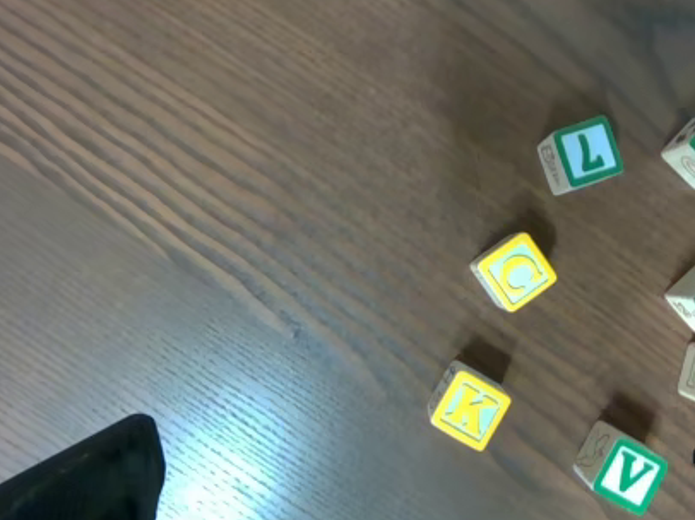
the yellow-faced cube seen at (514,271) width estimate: 3.2 cm.
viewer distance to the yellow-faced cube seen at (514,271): 27.5 cm.
